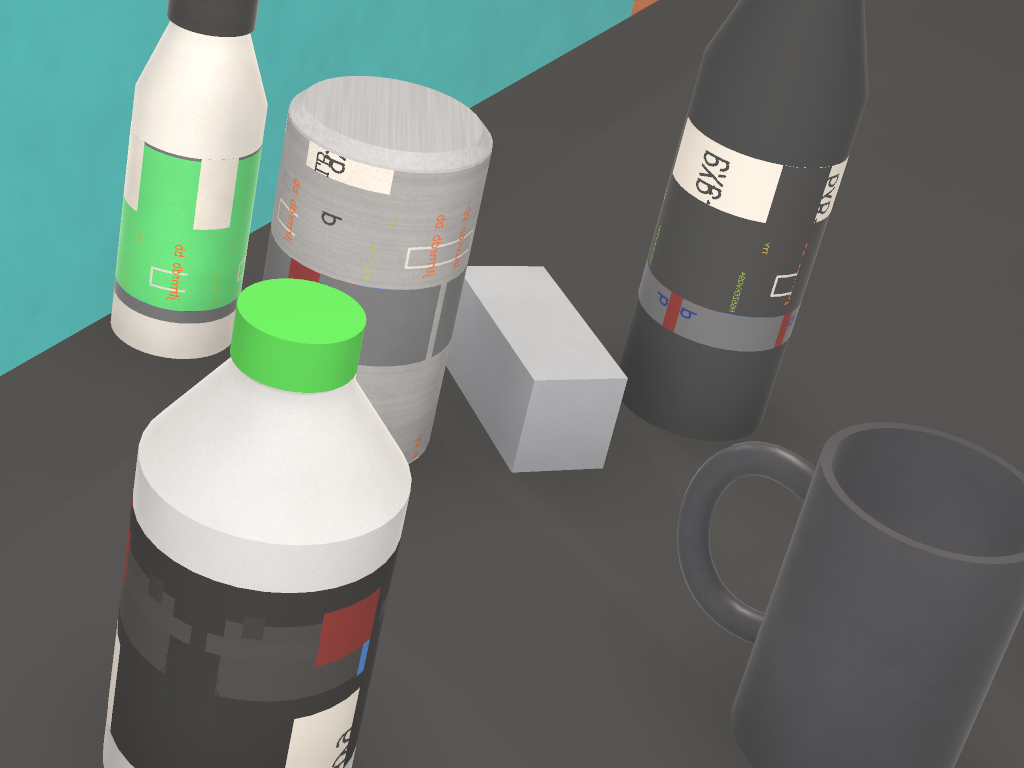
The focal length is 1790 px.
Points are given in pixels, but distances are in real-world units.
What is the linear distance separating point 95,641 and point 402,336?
0.14 m

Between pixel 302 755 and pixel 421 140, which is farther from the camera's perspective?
pixel 421 140

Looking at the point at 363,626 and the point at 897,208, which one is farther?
the point at 897,208

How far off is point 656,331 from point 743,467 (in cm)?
15.2

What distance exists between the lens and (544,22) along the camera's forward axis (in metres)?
1.65

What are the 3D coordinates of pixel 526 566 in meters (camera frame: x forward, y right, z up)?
(0.584, 0.005, -0.060)

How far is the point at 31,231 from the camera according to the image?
1.03 m

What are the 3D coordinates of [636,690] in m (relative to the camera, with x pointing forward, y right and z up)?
(0.541, 0.038, -0.093)

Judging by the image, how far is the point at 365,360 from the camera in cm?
57.8

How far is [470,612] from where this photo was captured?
0.56 meters

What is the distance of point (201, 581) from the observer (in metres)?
0.41

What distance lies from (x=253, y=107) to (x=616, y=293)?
212 mm

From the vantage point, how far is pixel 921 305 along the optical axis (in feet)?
2.69

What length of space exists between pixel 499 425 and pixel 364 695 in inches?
7.66

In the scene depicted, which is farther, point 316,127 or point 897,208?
point 897,208

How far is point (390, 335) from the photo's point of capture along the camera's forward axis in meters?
0.57

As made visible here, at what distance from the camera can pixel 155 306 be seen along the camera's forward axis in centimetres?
63.8

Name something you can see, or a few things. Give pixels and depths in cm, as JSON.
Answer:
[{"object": "mug", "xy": [869, 596], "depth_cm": 47.7}]
